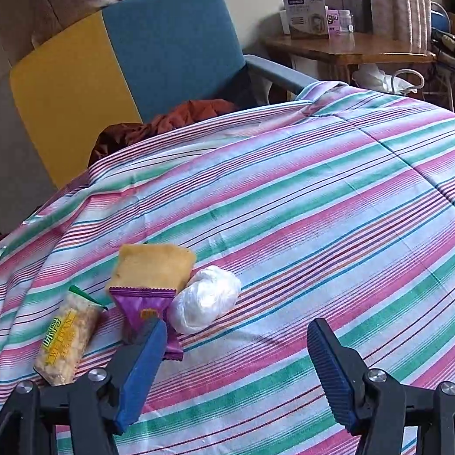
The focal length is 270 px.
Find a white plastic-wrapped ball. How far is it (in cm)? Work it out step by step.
Pixel: (205, 297)
Edge pixels: (187, 285), (219, 317)
Size in the image = √((219 - 187)² + (317 - 285)²) = 45 px
Physical size ≈ 3.3 cm
Depth = focal length · physical size / size in the image = 270 · 3.3 / 45 = 19.8 cm
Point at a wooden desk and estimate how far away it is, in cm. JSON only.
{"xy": [350, 49], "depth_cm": 58.9}
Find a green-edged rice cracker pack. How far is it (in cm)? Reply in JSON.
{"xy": [68, 342], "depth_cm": 20.2}
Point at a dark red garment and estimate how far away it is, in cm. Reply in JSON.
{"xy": [168, 120], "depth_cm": 47.3}
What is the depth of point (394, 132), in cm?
32.2
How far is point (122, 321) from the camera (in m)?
0.230
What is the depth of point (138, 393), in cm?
7.6
